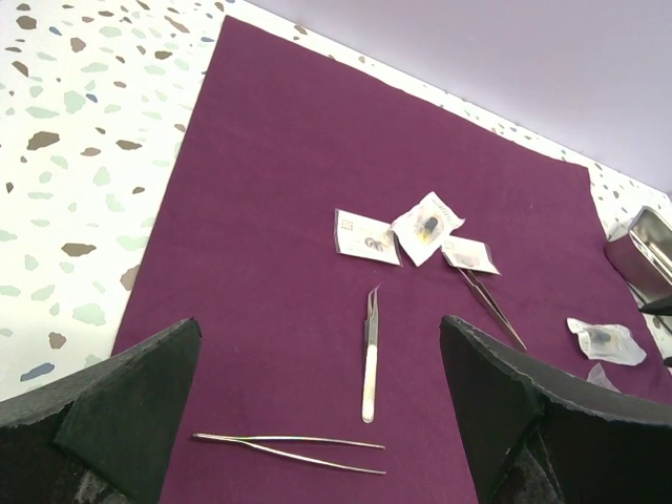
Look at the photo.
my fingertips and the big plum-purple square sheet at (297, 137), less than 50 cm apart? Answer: yes
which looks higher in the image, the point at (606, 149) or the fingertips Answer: In the image, the point at (606, 149) appears higher than the fingertips.
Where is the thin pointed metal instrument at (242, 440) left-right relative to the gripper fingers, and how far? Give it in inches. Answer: Centering the tool tip on the thin pointed metal instrument at (242, 440) calls for a sideways translation of 2.2 in to the left.
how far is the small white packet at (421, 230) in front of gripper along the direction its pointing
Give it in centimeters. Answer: The remaining forward travel before the fingers are even with the small white packet at (421, 230) is 22.7 cm.
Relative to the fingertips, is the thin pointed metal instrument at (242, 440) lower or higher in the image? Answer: In the image, the thin pointed metal instrument at (242, 440) appears lower than the fingertips.
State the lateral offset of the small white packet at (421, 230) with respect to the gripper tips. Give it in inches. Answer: Measured left/right from the fingertips, the small white packet at (421, 230) sits 3.7 in to the right.
